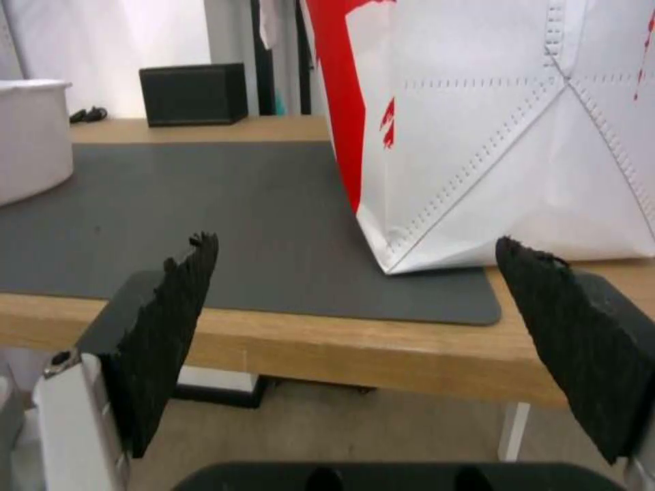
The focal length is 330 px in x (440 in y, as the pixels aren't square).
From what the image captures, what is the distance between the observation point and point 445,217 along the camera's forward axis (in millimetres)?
231

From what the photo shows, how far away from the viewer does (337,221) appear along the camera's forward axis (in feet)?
1.129

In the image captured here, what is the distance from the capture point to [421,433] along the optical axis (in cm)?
105.2

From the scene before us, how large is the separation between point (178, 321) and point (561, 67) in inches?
9.38

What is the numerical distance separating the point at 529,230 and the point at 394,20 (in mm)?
145

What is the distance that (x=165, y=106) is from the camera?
0.753 m

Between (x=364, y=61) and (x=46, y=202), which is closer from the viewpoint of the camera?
(x=364, y=61)

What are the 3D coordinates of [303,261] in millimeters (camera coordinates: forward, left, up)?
(284, 21, -10)

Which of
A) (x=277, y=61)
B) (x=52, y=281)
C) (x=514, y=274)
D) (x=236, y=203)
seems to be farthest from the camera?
(x=277, y=61)

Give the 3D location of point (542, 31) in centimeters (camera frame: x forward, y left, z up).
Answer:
(19.7, -12.9, 9.7)

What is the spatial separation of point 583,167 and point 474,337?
0.119 metres

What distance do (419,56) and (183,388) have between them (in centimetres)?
124.7

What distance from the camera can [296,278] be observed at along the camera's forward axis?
26.4 centimetres

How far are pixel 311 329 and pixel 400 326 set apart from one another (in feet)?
0.192

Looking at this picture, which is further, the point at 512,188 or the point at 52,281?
the point at 52,281

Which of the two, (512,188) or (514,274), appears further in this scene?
(512,188)

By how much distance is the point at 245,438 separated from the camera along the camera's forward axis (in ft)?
3.466

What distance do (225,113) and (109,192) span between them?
36.3cm

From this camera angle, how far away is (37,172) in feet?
1.283

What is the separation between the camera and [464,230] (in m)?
0.234

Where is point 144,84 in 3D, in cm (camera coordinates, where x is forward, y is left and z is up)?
(74.1, 41.6, 27.2)

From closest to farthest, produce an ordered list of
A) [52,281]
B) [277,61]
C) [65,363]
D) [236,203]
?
[65,363] → [52,281] → [236,203] → [277,61]

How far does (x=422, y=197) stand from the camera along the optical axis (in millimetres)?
228
